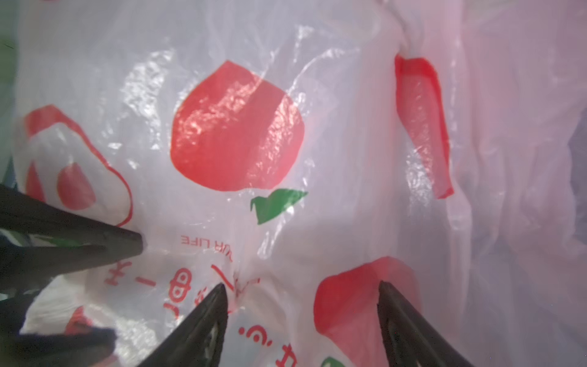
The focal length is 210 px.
Measured from the camera, the surface at (390, 347) is 8.9 centimeters away.
The camera is separated from the surface at (208, 281) by 12.6 centimeters.
The distance between the lens and the surface at (530, 347) is 12.6 centimeters.
The camera's distance to the surface at (111, 98) comes out to 10.3 centimeters.
The distance from the camera to the surface at (127, 167) is 11.9 centimeters.
Going straight from the surface at (390, 347) to the surface at (111, 98) covers 17.1 centimeters.
The range from the camera to the surface at (266, 179) is 12.5 centimeters.
